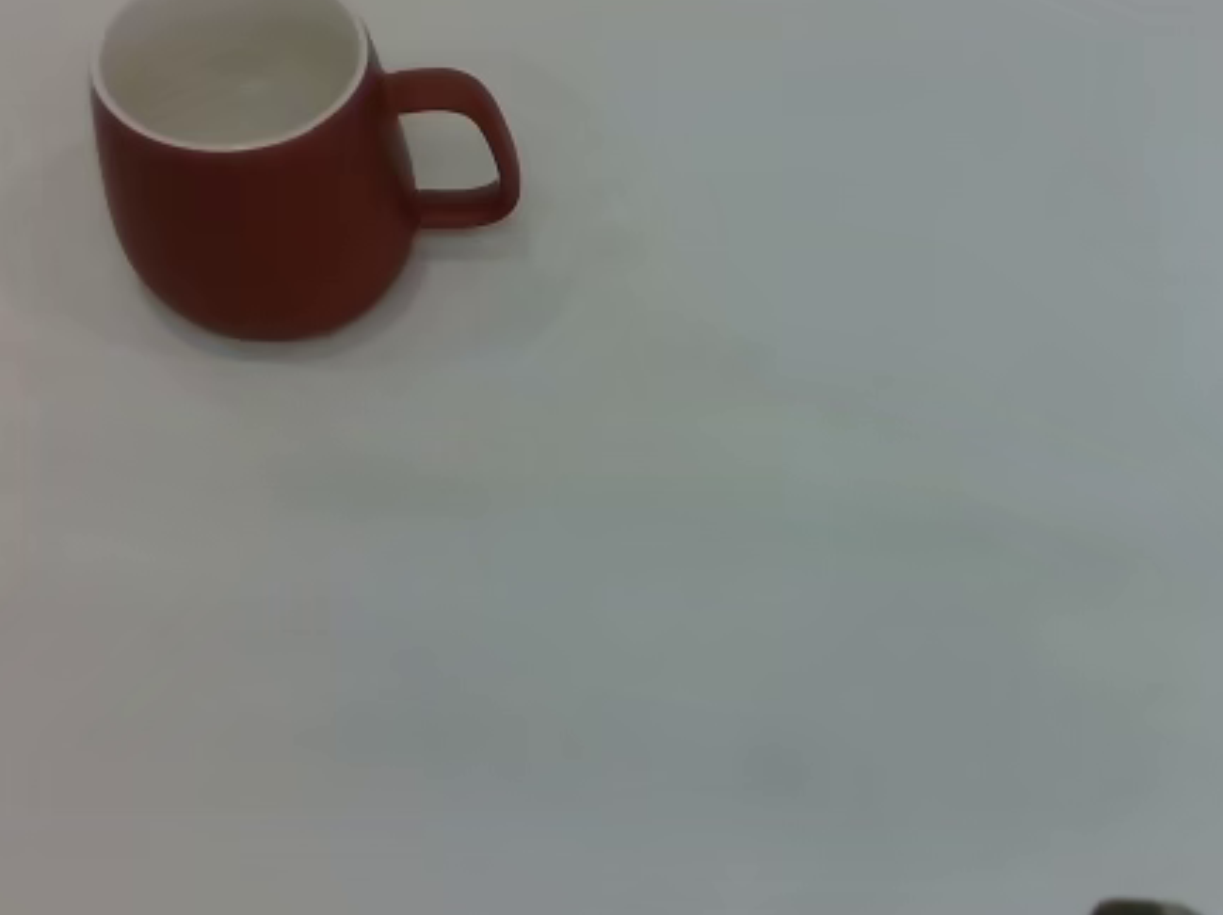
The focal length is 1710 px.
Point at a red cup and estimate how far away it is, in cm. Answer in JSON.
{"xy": [264, 199], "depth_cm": 47.9}
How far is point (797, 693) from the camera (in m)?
0.50
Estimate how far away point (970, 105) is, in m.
0.62
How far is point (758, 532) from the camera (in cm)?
52.6
